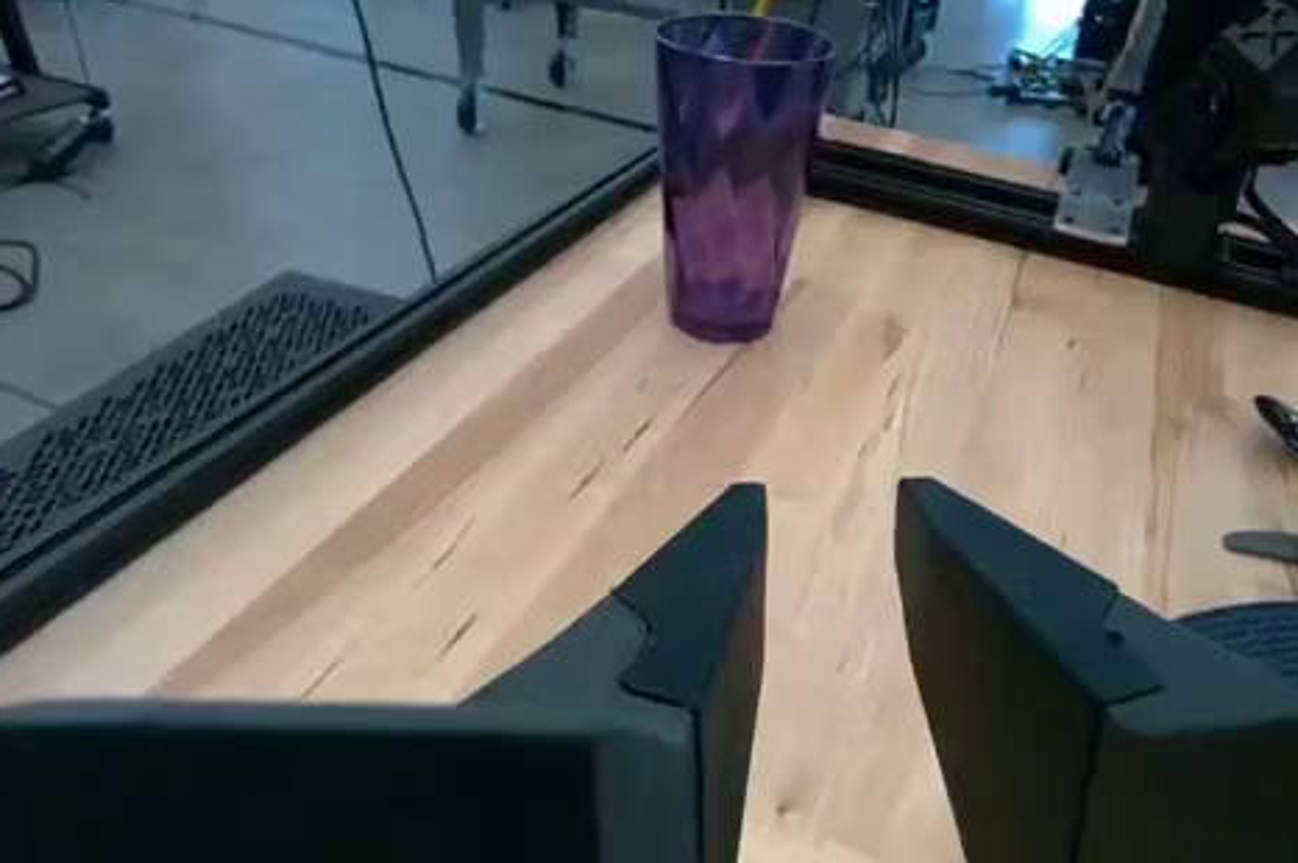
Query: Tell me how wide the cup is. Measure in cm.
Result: Around 7.3 cm.
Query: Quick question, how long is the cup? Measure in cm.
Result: Around 17.0 cm.
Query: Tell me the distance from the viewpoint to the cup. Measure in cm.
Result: Around 40.7 cm.
